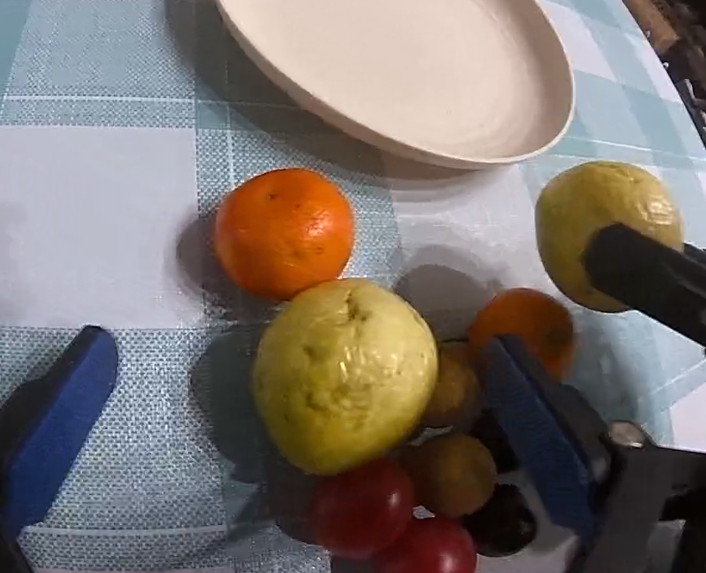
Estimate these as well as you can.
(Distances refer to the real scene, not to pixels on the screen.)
(1) How far is pixel (583, 309) located from pixel (136, 317)?
Solution: 21.2cm
(2) Give the depth of pixel (583, 309) relative to the camera.
Solution: 23.4cm
(3) Estimate depth: pixel (164, 560).
Solution: 13.1cm
